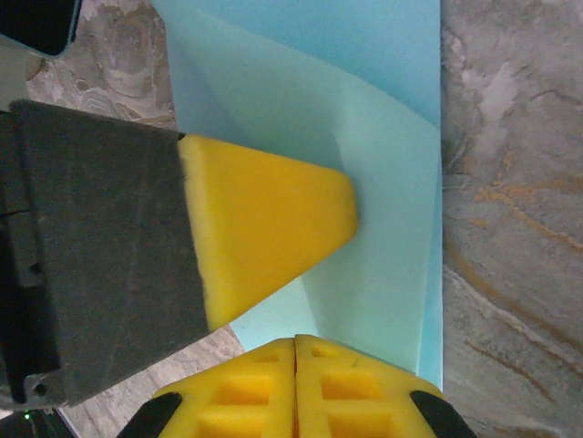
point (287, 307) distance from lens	11.2 cm
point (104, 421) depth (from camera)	25.3 cm
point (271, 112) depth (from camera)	10.5 cm
